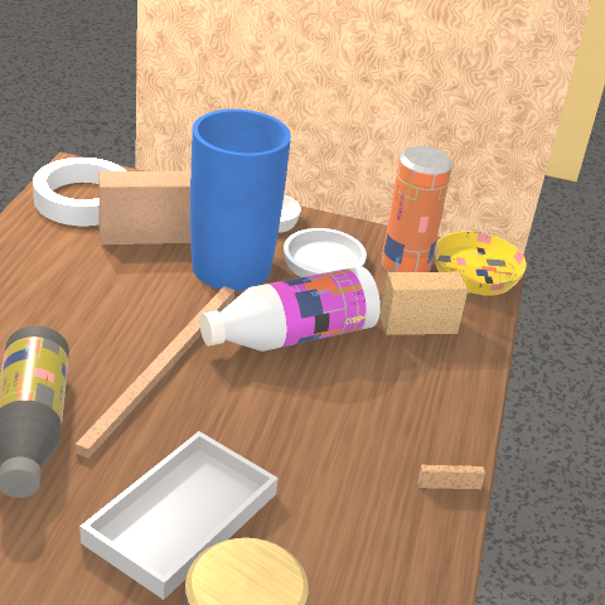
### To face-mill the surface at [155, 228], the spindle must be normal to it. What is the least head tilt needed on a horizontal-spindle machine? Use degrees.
0 deg

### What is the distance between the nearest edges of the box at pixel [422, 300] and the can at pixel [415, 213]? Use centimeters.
5.9 cm

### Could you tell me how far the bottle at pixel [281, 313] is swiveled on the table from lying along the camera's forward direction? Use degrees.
60 deg

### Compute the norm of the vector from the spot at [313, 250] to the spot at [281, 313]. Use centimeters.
18.8 cm

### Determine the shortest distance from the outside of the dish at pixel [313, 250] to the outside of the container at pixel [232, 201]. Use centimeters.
1.4 cm

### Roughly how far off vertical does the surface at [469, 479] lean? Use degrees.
1 deg

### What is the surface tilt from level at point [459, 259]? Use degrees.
0 deg

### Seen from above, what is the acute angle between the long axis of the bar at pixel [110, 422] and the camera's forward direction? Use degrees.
20 deg

